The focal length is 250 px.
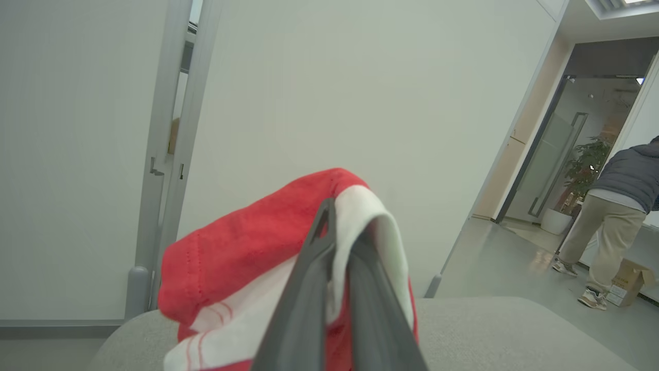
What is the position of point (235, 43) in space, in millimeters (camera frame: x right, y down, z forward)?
(-183, -284, 498)

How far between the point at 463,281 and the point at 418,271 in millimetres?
985

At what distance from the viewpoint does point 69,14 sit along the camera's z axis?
39.2 cm

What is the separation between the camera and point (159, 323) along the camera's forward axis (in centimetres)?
35.2

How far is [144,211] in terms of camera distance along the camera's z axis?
540mm

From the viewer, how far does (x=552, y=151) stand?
3.65 m

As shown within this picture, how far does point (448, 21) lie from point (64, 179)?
3.102 ft

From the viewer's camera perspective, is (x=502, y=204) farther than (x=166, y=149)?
Yes

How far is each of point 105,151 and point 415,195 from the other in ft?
2.61

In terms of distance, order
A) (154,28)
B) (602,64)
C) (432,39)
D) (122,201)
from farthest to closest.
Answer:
(602,64), (432,39), (122,201), (154,28)

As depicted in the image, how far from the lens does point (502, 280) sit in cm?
191.8

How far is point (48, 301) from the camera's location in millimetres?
523

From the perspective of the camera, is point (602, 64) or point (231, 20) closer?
point (231, 20)

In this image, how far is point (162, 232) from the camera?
0.57 meters

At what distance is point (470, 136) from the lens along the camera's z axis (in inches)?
32.14

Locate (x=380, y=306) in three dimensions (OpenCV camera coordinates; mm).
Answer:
(13, 30, 62)

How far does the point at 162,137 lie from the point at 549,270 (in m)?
3.28
